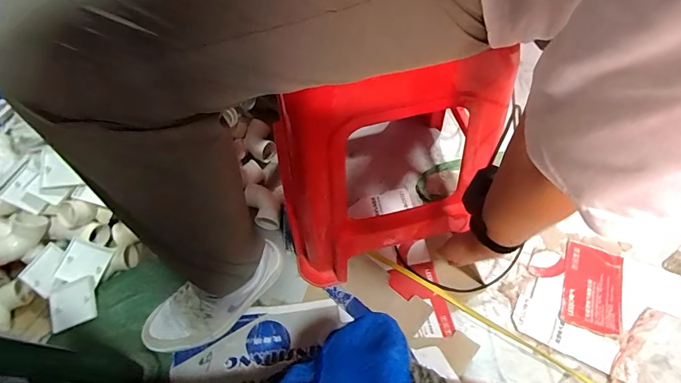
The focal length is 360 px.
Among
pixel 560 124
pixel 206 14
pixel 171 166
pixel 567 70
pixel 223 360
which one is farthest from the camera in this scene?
pixel 223 360

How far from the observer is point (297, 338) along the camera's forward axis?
2.158 ft

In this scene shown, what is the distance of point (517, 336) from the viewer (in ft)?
2.163

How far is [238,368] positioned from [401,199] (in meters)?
0.466

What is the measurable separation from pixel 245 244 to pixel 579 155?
0.415m

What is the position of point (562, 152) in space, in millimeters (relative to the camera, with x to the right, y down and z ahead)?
(138, -24, 226)

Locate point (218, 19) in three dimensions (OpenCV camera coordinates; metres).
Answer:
(-0.084, -0.119, 0.251)

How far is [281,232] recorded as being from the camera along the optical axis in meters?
0.793

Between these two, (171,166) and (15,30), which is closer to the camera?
(15,30)

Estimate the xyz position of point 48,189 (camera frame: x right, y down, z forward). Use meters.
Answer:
(-0.574, -0.004, 0.712)

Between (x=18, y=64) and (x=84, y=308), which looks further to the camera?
(x=84, y=308)

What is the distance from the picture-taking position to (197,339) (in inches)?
23.99

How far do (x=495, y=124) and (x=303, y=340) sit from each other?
0.483 m

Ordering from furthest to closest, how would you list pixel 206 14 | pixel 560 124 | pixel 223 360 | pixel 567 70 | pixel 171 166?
pixel 223 360
pixel 171 166
pixel 206 14
pixel 560 124
pixel 567 70

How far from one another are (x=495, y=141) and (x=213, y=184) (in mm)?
401

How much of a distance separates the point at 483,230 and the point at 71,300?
2.369 ft

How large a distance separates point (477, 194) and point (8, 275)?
2.886 ft

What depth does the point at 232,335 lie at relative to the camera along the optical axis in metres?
0.640

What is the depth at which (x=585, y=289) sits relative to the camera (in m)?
0.695

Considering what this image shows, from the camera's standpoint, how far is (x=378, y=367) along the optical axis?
321 mm

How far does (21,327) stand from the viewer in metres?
0.676

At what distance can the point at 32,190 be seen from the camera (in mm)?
712

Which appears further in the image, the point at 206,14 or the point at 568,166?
the point at 206,14
